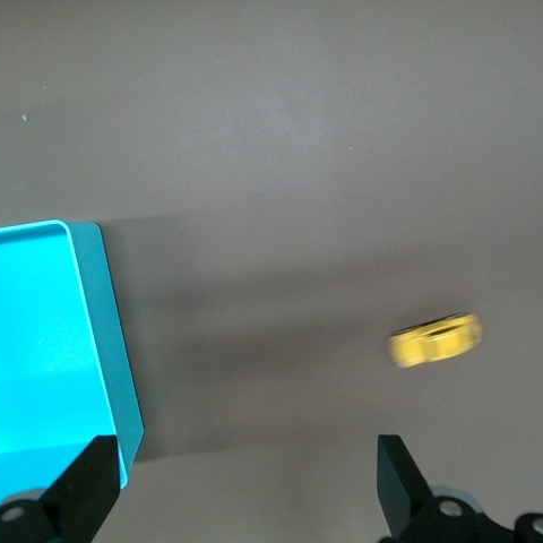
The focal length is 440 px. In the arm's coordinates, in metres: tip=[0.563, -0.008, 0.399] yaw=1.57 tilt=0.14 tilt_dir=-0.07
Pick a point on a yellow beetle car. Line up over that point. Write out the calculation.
Yellow beetle car: at (450, 336)
Where the gripper would land: (271, 253)
Error right in the image ≈ 0.222 m
Error up in the image ≈ -0.104 m
Image right, in the arm's axes = (cos(yaw), sin(yaw)) = (cos(1.57), sin(1.57)) = (0.001, 1.000)
Image up, in the arm's axes = (-sin(yaw), cos(yaw)) = (-1.000, 0.001)
Move = error right × image right + error up × image up = 0.222 × (0.001, 1.000) + (-0.104) × (-1.000, 0.001) = (0.104, 0.222) m
Target = tip + move = (0.563, -0.008) + (0.104, 0.222) = (0.667, 0.214) m
Distance to move = √(0.104² + 0.222²) = 0.245 m
Lined up already (within 0.02 m)? 0.245 ≥ 0.02, so no
